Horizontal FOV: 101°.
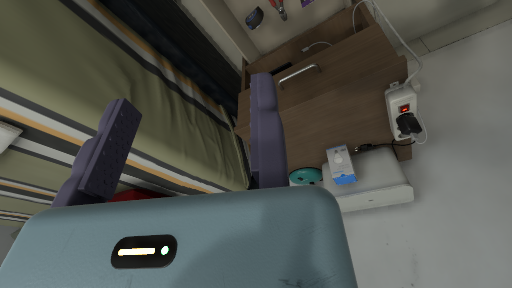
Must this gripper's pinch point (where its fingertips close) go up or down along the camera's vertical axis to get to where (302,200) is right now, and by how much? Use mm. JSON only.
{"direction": "down", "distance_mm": 46}

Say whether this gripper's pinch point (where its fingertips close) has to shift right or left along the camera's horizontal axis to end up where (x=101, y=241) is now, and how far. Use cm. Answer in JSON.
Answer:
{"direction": "left", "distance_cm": 4.2}

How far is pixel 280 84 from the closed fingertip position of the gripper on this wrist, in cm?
50.0

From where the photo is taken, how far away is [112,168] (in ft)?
0.35

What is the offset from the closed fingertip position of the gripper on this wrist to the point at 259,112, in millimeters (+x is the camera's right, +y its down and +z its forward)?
(3, 17, -22)

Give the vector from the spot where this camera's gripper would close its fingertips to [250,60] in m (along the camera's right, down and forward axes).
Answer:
(-0.020, -0.300, 0.725)

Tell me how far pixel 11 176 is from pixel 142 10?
2.531 ft

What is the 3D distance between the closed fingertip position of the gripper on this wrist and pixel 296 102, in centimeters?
45.6

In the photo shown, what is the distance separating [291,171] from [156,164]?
1.674 feet

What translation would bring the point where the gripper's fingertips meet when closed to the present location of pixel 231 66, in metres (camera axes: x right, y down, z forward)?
(-0.121, -0.356, 0.943)

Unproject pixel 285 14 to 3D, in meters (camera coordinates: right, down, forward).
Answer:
(0.115, -0.505, 0.826)

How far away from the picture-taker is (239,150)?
97.0cm

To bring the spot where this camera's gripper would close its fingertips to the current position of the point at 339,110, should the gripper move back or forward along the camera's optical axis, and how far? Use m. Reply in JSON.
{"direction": "forward", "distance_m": 0.449}

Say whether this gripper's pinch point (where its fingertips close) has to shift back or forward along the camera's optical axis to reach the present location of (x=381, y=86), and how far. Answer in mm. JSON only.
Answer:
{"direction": "forward", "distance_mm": 381}

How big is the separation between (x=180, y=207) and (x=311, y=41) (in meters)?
0.78

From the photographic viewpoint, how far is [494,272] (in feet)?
1.89

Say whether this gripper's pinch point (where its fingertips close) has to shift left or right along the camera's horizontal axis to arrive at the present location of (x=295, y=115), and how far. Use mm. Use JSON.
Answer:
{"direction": "right", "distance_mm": 110}

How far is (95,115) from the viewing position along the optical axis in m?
0.52

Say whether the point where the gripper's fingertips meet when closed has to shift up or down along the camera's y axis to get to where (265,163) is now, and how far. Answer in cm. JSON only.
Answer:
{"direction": "down", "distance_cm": 3.8}

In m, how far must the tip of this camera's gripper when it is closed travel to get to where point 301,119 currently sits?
0.50
